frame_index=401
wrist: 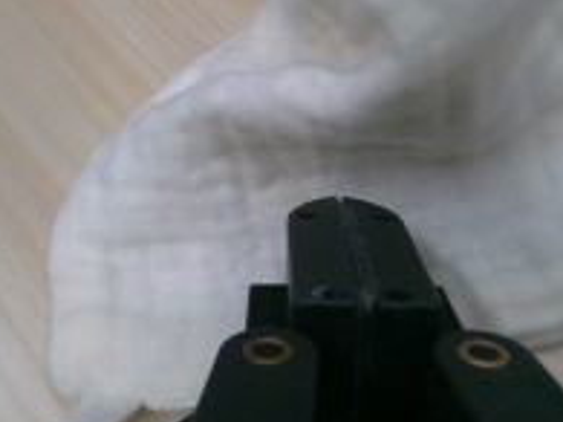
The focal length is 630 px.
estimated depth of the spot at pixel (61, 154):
129mm.
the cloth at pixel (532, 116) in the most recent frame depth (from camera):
104mm.
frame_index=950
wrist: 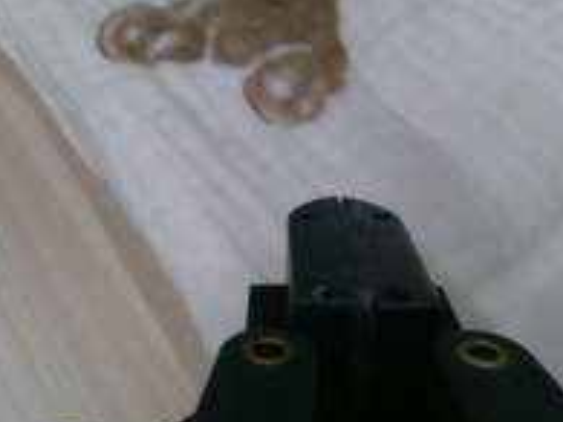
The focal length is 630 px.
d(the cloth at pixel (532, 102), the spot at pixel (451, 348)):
95mm.
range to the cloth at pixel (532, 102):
148mm.
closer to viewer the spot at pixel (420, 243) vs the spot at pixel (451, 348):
The spot at pixel (451, 348).
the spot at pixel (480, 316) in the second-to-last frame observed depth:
93mm.
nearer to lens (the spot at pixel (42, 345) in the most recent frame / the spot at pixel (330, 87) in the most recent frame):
The spot at pixel (42, 345) in the most recent frame.
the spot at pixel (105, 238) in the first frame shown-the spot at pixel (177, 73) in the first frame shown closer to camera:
The spot at pixel (105, 238) in the first frame shown.
